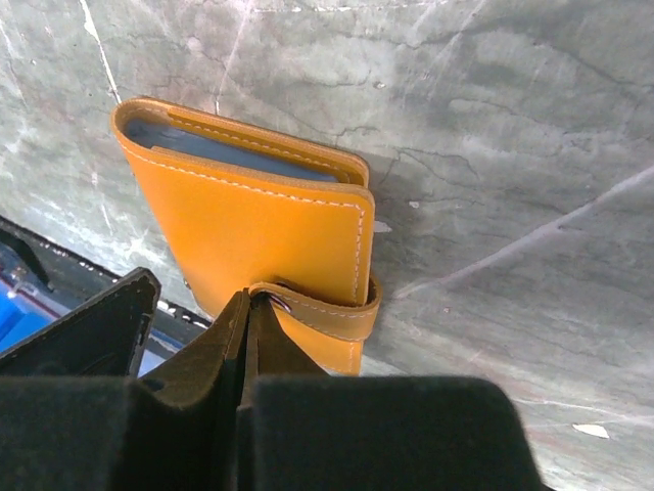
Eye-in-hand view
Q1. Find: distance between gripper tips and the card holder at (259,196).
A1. ~5.1 centimetres.

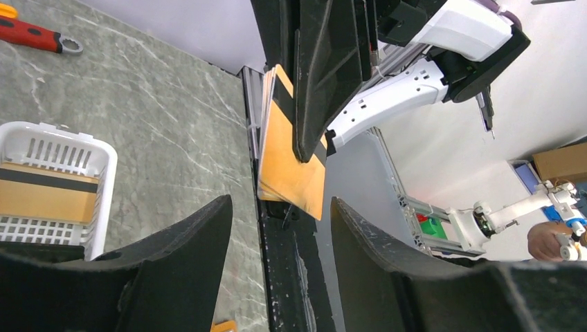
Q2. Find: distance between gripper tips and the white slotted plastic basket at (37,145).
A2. ~32.7 centimetres.

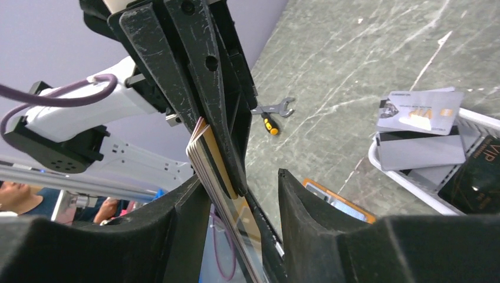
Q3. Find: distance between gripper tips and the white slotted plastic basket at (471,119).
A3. ~27.1 centimetres.

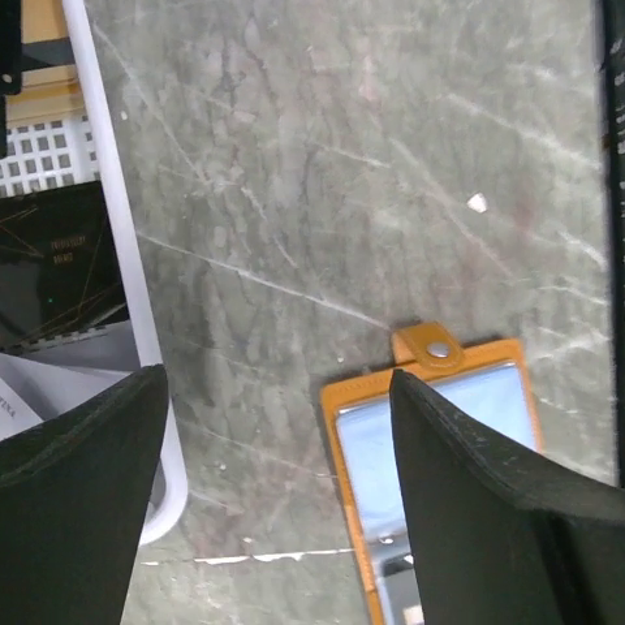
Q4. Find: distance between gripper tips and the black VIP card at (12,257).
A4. ~15.9 centimetres.

